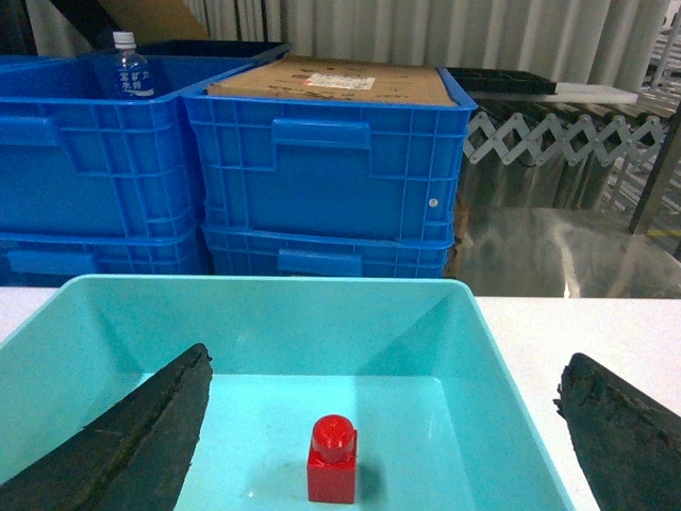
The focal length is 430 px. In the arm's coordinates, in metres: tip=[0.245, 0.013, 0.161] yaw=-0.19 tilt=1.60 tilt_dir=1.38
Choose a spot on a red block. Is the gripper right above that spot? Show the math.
Red block: pixel (332, 461)
Where the gripper would land: below the picture
Error right in the picture ≈ -0.016 m
Error up in the picture ≈ 0.094 m
Picture right, in the arm's axes = (cos(yaw), sin(yaw)) = (cos(-0.19), sin(-0.19)) = (0.982, -0.189)
Picture up, in the arm's axes = (-sin(yaw), cos(yaw)) = (0.189, 0.982)
Move = error right × picture right + error up × picture up = -0.016 × (0.982, -0.189) + 0.094 × (0.189, 0.982) = (0.002, 0.095) m
Target = tip + move = (0.245, 0.013) + (0.002, 0.095) = (0.247, 0.108) m
Length of the move = √(0.002² + 0.095²) = 0.095 m
Lined up (within 0.02 m)? 0.095 ≥ 0.02, so no
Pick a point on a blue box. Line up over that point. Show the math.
Blue box: pixel (468, 320)
Where the gripper would land: below the picture
Error right in the picture ≈ 0.082 m
Error up in the picture ≈ 0.183 m
Picture right, in the arm's axes = (cos(yaw), sin(yaw)) = (cos(-0.19), sin(-0.19)) = (0.982, -0.189)
Picture up, in the arm's axes = (-sin(yaw), cos(yaw)) = (0.189, 0.982)
Move = error right × picture right + error up × picture up = 0.082 × (0.982, -0.189) + 0.183 × (0.189, 0.982) = (0.115, 0.164) m
Target = tip + move = (0.245, 0.013) + (0.115, 0.164) = (0.360, 0.177) m
Length of the move = √(0.115² + 0.164²) = 0.200 m
Lined up before the move (within 0.02 m)? 0.200 ≥ 0.02, so no
